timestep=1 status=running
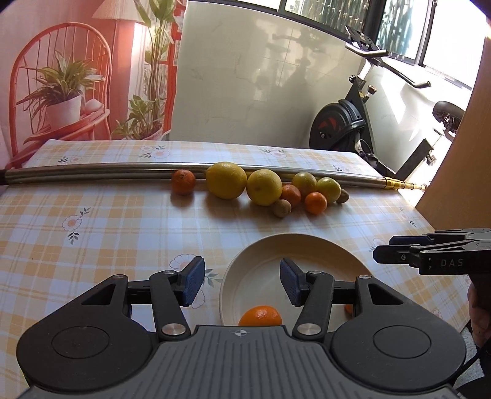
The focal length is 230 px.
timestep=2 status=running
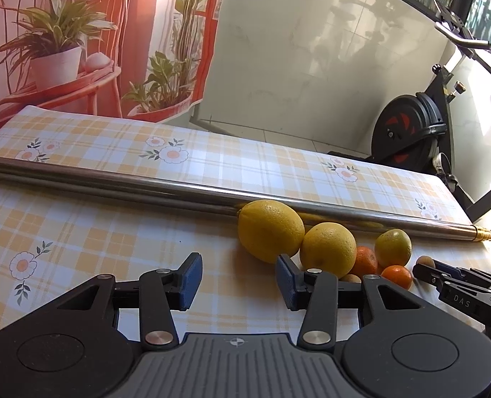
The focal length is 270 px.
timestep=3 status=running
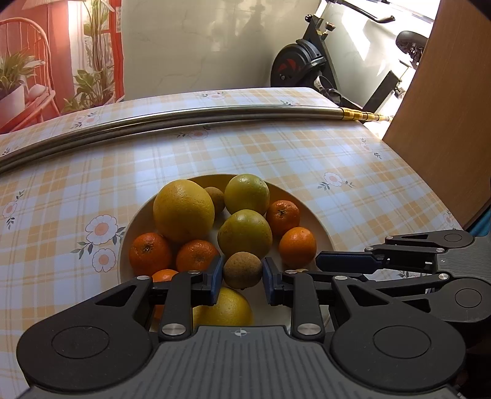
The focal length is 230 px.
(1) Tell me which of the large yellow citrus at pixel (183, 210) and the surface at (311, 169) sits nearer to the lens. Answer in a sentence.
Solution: The large yellow citrus at pixel (183, 210) is closer.
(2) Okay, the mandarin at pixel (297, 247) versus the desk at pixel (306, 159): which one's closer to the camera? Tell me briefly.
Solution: Looks like the mandarin.
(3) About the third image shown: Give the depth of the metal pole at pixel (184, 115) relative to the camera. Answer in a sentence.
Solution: It's about 331 millimeters away.
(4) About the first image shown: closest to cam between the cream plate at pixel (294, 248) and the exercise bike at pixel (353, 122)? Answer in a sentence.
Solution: It's the cream plate.
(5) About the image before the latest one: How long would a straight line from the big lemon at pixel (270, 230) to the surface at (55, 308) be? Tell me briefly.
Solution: Estimated: 181 millimeters.
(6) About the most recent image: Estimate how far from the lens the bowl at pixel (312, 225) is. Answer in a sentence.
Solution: It's 225 millimeters away.
